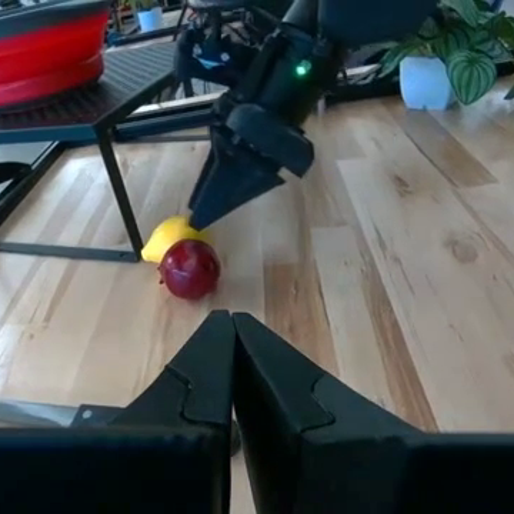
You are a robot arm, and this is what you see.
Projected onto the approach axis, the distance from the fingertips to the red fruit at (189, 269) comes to 23.7 centimetres.
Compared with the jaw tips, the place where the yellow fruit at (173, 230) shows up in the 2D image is higher.
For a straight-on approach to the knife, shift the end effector 13.5 centimetres left and 14.6 centimetres down.
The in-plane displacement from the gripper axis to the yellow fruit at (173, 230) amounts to 2.6 centimetres left and 5.8 centimetres down.
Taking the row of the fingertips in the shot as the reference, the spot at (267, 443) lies below it.
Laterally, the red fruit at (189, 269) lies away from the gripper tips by 1.2 centimetres left.
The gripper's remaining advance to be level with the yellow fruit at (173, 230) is 29.4 centimetres.
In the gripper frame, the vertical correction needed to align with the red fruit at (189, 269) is 7.3 centimetres down.
